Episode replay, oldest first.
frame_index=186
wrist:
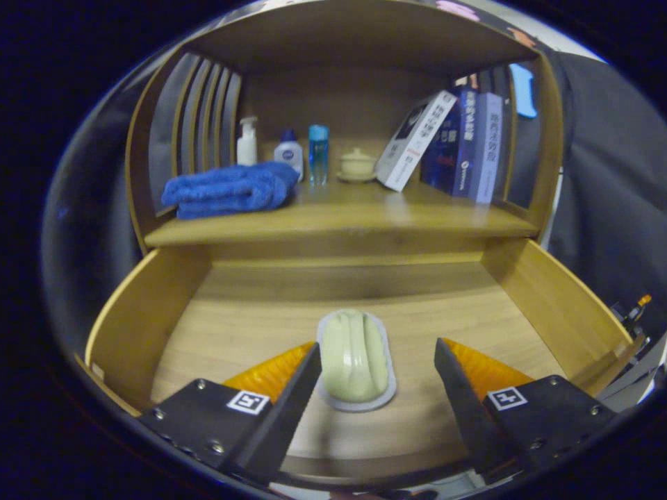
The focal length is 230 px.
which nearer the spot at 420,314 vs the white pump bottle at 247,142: the spot at 420,314
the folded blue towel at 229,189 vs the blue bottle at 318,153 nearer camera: the folded blue towel
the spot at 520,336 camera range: 19 cm
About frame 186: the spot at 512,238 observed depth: 26 cm
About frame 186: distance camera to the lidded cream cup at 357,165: 41 cm
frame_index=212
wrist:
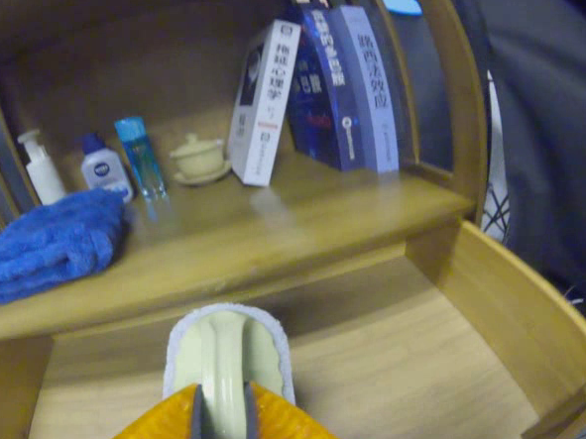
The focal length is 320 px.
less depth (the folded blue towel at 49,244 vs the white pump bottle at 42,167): the folded blue towel
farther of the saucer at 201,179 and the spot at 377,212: the saucer at 201,179
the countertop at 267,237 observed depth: 28 cm
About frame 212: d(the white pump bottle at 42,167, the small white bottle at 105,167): 10 cm
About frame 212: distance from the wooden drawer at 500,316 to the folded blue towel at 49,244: 42 cm
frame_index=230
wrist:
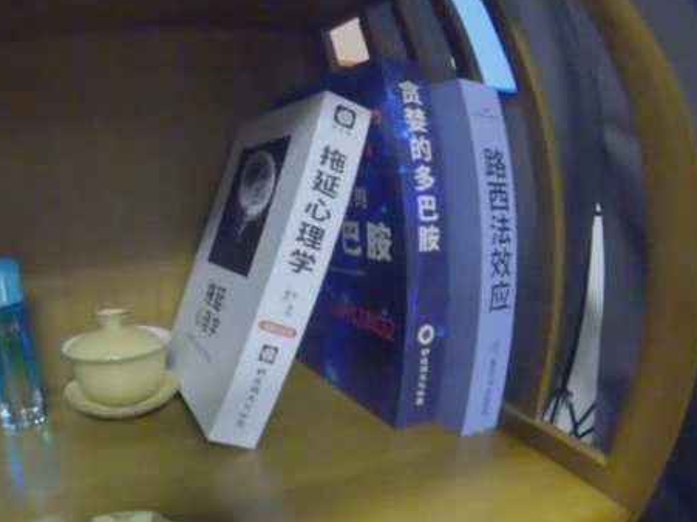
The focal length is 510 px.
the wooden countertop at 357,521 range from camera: 22 cm
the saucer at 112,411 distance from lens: 30 cm
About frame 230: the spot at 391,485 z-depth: 26 cm
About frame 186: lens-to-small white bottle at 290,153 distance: 43 cm
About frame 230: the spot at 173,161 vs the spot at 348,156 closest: the spot at 348,156
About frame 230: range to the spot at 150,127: 40 cm
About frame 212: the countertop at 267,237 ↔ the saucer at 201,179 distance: 20 cm
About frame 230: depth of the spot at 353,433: 32 cm
